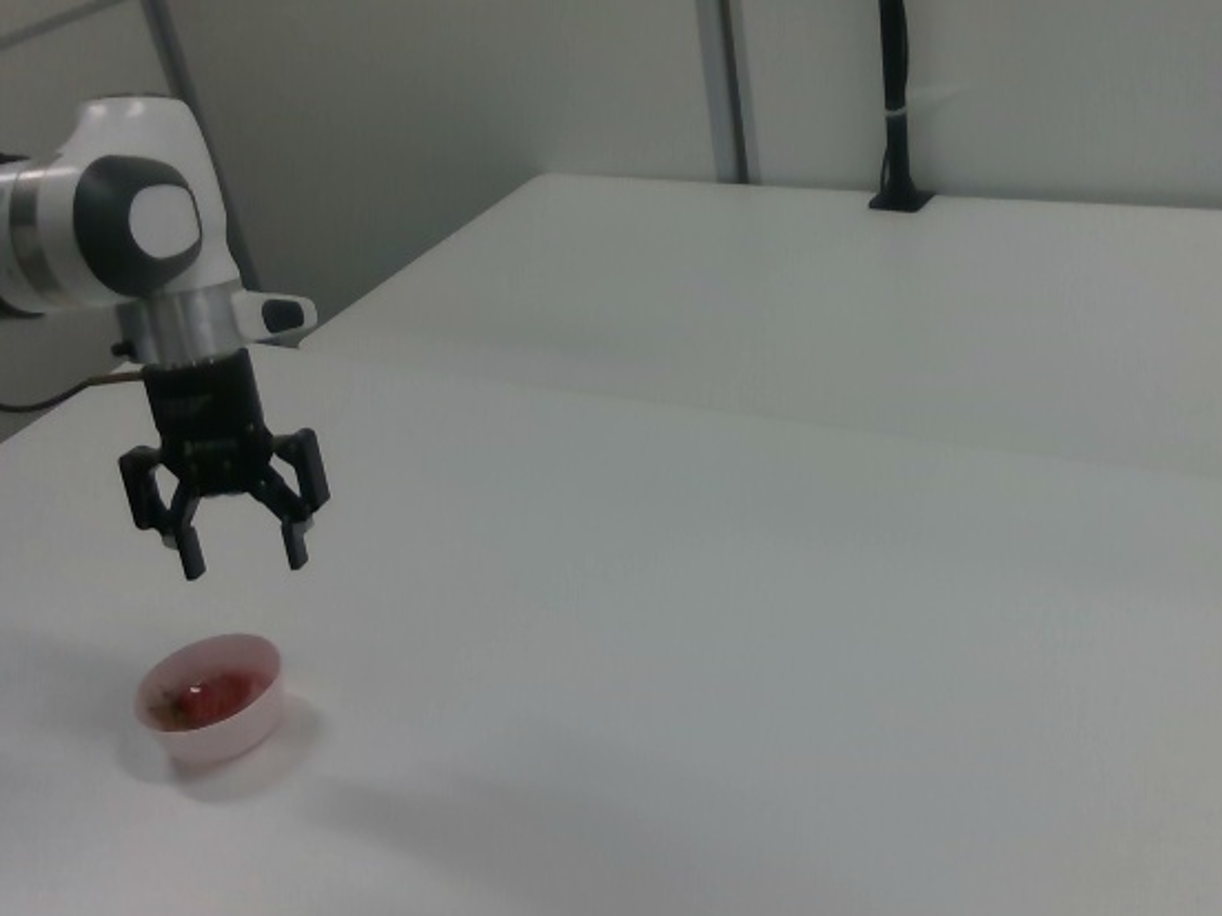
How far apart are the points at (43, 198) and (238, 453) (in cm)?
23.7
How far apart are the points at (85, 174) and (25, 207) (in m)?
0.041
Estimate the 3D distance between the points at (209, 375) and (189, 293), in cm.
6.0
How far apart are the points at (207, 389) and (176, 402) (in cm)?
2.4
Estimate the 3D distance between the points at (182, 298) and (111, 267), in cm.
9.6
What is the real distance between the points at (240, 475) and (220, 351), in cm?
9.7
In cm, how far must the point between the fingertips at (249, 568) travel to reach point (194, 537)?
4.8
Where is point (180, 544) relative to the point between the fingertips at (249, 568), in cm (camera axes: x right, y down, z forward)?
-4.7, -2.0, -1.6
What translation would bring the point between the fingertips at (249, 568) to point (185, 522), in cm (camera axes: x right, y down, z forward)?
-4.5, -3.6, -1.0
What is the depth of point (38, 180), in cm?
82.9
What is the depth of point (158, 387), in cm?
95.6
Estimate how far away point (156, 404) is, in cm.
96.4
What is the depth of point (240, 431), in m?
0.987
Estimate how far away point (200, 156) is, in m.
0.930
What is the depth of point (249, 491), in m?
0.997
